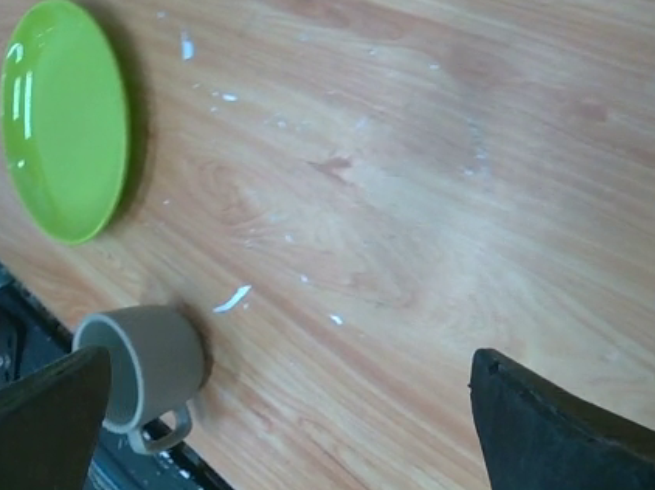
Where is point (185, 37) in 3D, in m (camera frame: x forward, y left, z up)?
(0.328, 0.076, 0.110)

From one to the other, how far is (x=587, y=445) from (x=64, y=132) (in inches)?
15.54

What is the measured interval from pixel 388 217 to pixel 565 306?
0.081 m

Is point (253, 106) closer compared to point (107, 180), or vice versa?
point (253, 106)

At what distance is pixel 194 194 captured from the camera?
13.32 inches

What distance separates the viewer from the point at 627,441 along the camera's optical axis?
0.287ft

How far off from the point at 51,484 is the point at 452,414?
0.179 metres

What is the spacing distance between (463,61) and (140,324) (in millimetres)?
208

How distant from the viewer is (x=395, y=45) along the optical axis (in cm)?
25.1

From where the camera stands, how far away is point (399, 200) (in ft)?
0.847

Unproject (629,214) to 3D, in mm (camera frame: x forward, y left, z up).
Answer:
(205, -101, 10)

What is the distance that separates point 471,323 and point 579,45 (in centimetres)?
10.8

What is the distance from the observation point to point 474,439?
25.0 centimetres

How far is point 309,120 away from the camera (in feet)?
0.928

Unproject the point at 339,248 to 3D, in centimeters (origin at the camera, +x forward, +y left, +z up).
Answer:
(28.1, -0.5, -0.2)

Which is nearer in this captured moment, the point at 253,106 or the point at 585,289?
the point at 585,289

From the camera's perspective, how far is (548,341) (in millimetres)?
226

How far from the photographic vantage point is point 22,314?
490mm

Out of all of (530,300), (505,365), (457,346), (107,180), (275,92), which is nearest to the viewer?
(505,365)

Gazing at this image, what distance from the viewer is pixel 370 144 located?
0.264 m

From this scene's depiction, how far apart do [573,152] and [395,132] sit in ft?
0.240

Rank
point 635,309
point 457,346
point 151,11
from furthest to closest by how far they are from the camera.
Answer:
point 151,11, point 457,346, point 635,309

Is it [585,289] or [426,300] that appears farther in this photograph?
[426,300]
